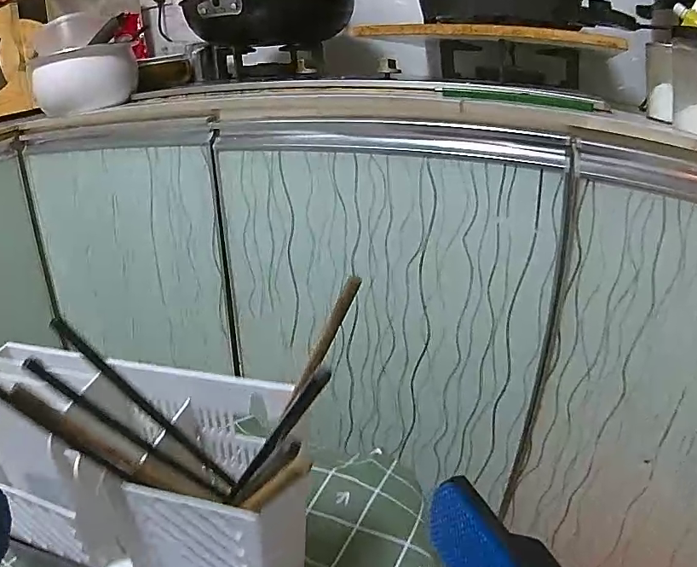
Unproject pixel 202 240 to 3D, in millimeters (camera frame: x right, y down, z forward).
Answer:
(-209, -65, 738)

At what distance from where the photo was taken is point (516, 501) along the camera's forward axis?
664 mm

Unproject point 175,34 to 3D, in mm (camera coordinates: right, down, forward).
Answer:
(-427, -690, 1257)

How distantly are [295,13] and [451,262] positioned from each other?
1.663 ft

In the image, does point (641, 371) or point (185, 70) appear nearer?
point (641, 371)

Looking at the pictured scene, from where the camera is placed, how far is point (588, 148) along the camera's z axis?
48.7cm

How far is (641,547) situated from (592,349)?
0.33 m

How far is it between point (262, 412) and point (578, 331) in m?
0.40

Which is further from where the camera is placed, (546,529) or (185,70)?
(185,70)

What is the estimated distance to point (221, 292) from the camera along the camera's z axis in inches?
29.95

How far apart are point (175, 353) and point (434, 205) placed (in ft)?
1.69

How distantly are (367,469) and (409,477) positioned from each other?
2.11 inches

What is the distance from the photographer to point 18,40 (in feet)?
3.07

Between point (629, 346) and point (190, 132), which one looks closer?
point (629, 346)

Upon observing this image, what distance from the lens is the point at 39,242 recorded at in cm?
90.1

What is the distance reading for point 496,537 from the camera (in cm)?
9.0

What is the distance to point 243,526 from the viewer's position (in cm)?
24.5

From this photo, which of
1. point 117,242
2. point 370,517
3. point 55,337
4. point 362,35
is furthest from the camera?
point 55,337

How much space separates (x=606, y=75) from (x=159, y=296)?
0.95m

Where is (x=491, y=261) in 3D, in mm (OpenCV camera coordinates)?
(164, -27, 584)

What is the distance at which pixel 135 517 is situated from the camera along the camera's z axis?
0.868 feet

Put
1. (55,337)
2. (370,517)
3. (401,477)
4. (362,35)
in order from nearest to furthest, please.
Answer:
(370,517), (401,477), (362,35), (55,337)

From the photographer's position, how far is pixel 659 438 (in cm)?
54.5
